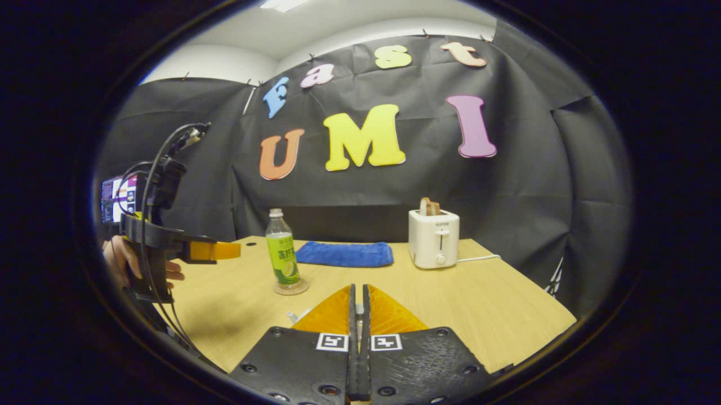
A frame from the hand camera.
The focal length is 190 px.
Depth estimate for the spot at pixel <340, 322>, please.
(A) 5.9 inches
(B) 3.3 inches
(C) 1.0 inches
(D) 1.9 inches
B
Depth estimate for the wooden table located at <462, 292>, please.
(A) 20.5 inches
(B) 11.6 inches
B
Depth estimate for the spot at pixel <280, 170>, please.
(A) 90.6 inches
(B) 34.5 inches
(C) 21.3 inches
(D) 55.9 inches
B
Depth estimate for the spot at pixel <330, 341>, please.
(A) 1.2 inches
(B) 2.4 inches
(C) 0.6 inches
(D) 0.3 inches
B
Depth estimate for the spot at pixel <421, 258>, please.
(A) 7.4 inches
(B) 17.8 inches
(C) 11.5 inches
B
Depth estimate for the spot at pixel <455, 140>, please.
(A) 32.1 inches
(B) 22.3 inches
B
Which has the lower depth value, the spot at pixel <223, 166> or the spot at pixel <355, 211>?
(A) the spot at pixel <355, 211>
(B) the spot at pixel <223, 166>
A
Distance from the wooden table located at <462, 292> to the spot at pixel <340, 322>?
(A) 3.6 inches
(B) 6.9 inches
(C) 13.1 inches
C
